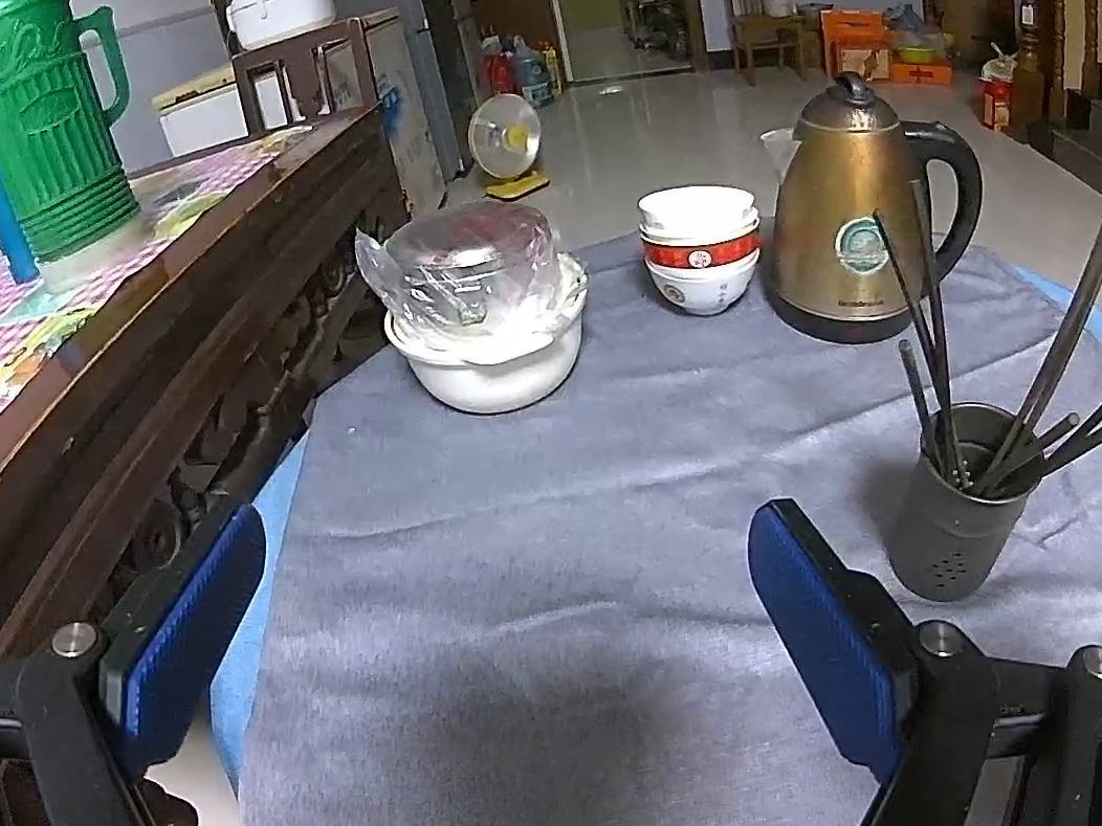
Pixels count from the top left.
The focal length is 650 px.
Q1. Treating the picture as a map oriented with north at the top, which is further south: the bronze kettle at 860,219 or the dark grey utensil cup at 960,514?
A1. The dark grey utensil cup.

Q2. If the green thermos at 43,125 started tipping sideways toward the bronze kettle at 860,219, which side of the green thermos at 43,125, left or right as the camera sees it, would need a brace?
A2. Right.

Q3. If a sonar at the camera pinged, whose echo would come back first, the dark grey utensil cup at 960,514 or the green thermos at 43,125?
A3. The dark grey utensil cup.

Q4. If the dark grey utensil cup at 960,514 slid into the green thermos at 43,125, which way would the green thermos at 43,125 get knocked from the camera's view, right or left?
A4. Left.

